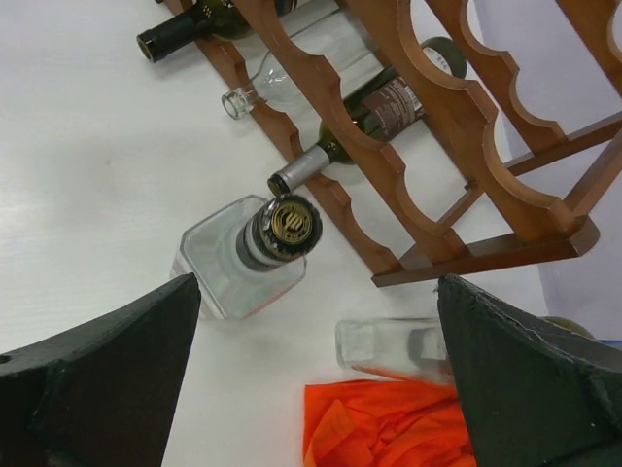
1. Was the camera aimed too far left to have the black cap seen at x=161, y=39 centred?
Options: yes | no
no
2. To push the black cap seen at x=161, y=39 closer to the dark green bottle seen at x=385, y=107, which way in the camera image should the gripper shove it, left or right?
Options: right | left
right
